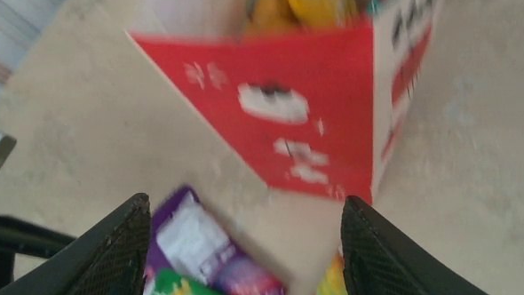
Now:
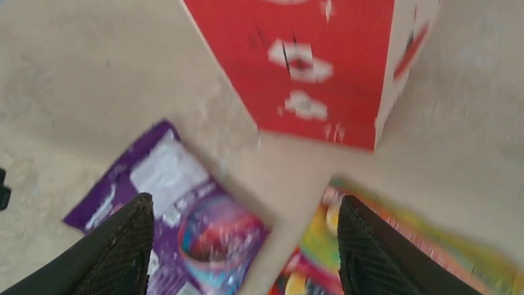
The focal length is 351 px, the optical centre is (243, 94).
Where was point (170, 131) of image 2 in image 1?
[189, 193]
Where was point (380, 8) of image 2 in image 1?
[362, 127]
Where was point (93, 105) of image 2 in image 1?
[115, 164]
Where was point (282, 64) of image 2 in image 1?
[286, 154]
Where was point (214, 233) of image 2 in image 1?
[238, 293]
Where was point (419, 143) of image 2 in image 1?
[413, 197]
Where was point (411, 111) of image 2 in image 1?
[404, 167]
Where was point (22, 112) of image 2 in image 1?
[49, 172]
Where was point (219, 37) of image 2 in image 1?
[231, 135]
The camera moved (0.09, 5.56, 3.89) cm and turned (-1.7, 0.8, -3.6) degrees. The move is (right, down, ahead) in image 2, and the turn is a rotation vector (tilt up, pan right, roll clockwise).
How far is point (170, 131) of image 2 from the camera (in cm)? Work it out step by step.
In image 1: (189, 193)
Lens distortion: small
Corrected for the turn = (189, 193) rotated by (1.7, -0.8, 3.6) degrees = (179, 178)
Shift in y = 178 − 131 = 47 px
Pixels from centre = 178 − 94 = 84 px
Depth = (focal length × move down − pixels from centre × move ahead) ÷ shift = (351 × 5.56 − 84 × 3.89) ÷ 47 = (1951.56 − 326.76) ÷ 47 = 1624.8 ÷ 47 = 34.6 cm
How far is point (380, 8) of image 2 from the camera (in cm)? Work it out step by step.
In image 1: (362, 127)
Lens distortion: small
Corrected for the turn = (362, 127) rotated by (1.7, -0.8, 3.6) degrees = (354, 124)
Shift in y = 124 − 8 = 116 px
Pixels from centre = 124 − 94 = 30 px
Depth = (focal length × move down − pixels from centre × move ahead) ÷ shift = (351 × 5.56 − 30 × 3.89) ÷ 116 = (1951.56 − 116.7) ÷ 116 = 1834.86 ÷ 116 = 15.8 cm
